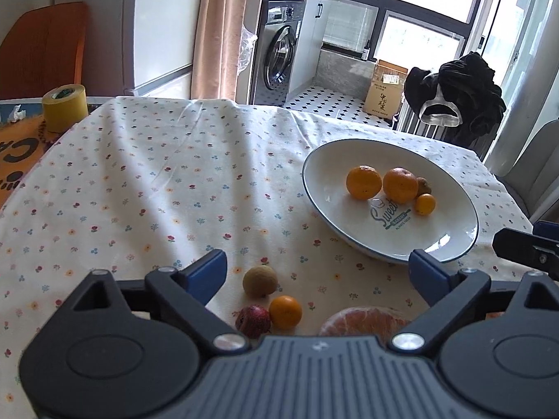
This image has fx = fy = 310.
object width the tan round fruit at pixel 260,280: 3 cm
